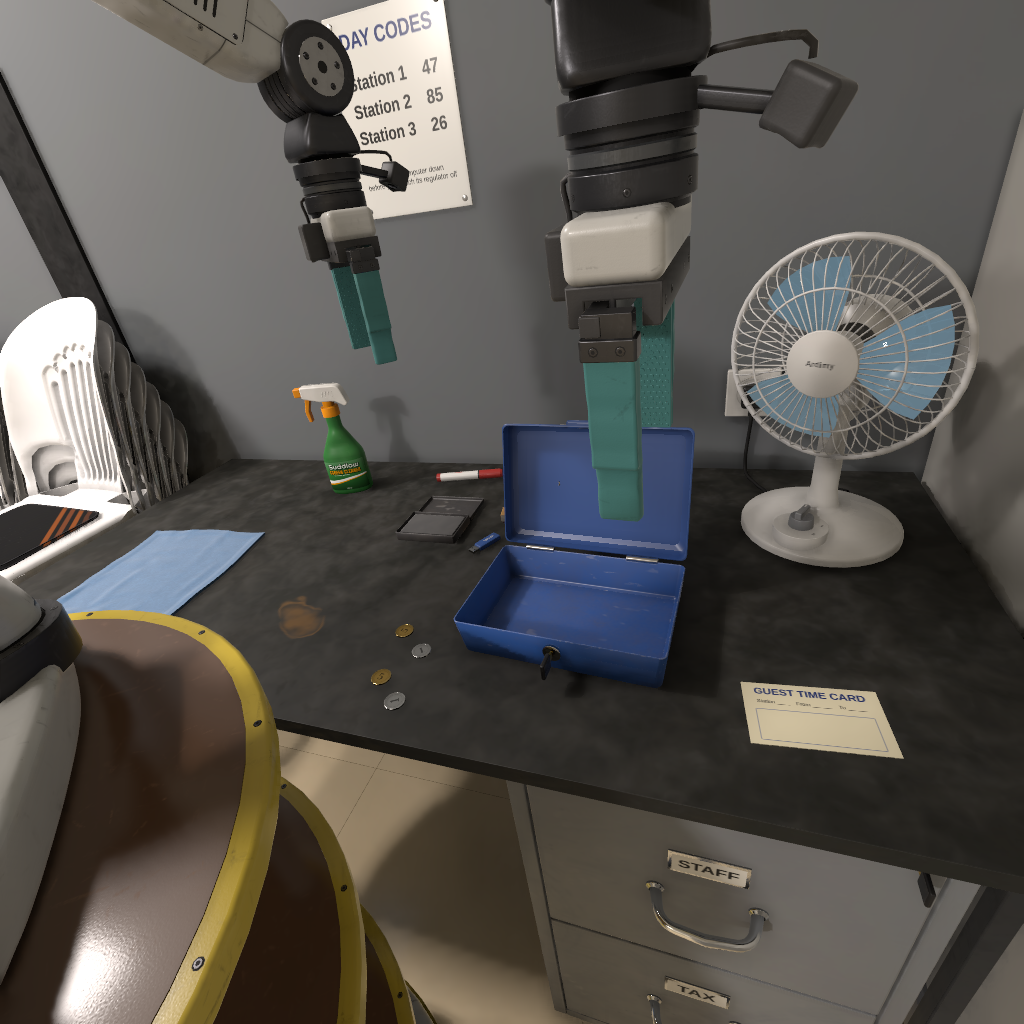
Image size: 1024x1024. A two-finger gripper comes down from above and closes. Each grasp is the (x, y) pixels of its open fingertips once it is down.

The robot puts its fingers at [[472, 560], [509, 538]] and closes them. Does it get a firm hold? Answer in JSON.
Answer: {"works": false, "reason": "misses"}

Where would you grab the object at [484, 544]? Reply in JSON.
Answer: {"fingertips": [[465, 556], [503, 535]]}

